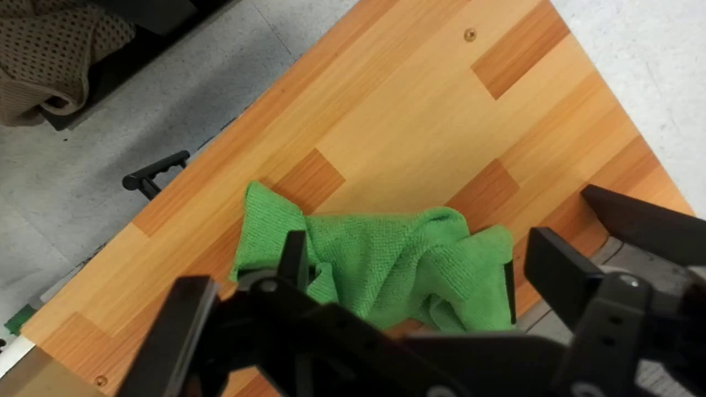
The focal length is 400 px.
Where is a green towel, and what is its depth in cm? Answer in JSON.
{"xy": [403, 263], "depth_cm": 24.0}
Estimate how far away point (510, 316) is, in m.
0.261
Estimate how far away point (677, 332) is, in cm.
11.2
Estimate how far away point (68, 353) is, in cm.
27.2
